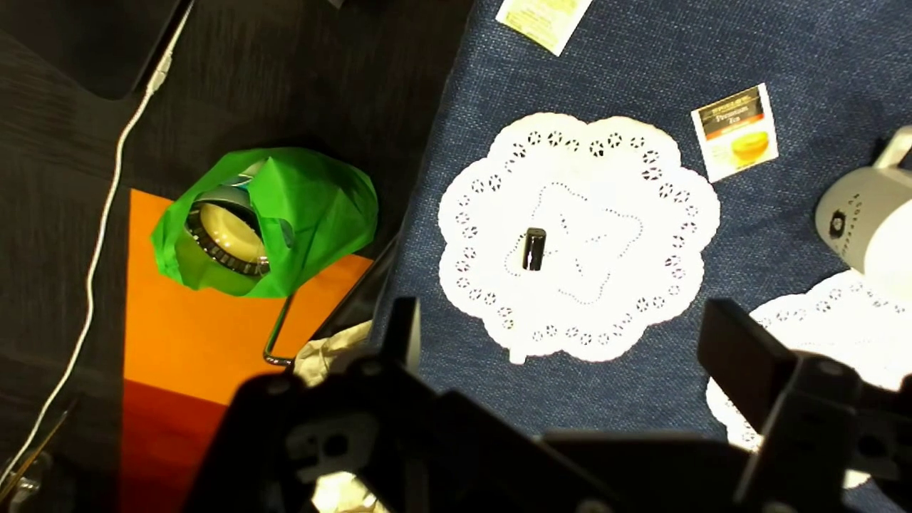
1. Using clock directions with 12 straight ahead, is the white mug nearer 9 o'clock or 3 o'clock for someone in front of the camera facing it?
9 o'clock.
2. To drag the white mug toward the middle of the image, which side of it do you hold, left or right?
Left.
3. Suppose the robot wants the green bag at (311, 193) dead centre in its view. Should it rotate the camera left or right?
Left.
